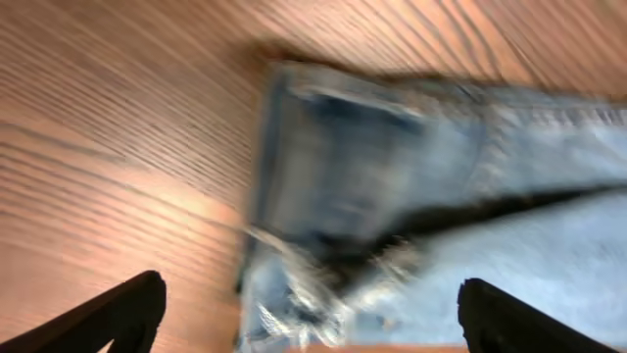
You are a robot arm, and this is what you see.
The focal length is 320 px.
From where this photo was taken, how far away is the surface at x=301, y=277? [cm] 20.9 centimeters
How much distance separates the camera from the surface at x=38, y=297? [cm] 19.6 centimeters
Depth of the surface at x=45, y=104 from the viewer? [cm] 14.3 centimeters
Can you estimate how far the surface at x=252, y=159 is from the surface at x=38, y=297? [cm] 16.3 centimeters
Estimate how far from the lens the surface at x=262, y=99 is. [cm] 15.8 centimeters
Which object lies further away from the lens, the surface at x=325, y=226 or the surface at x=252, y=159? The surface at x=325, y=226
